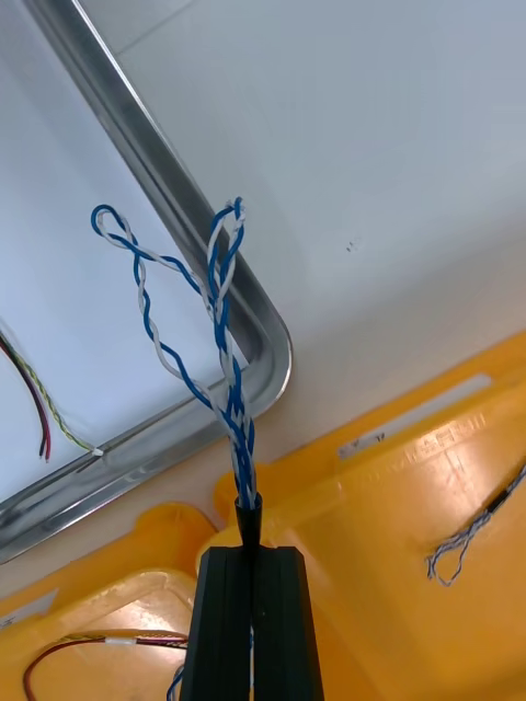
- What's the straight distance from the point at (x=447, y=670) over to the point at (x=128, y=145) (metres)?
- 0.444 meters
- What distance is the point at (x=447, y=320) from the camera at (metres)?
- 0.257 meters
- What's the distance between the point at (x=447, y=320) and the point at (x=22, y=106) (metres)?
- 0.256 meters
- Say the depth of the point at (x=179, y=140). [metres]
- 0.221 meters
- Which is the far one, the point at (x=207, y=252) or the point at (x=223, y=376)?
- the point at (x=223, y=376)
